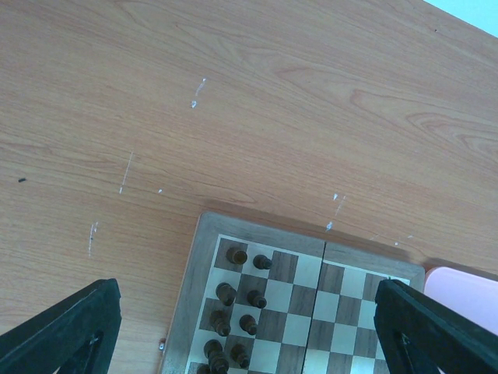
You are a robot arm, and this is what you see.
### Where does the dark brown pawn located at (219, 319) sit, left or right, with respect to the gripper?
left

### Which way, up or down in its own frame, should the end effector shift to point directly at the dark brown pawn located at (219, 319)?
down

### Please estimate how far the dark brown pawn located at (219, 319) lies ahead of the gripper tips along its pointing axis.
141 millimetres

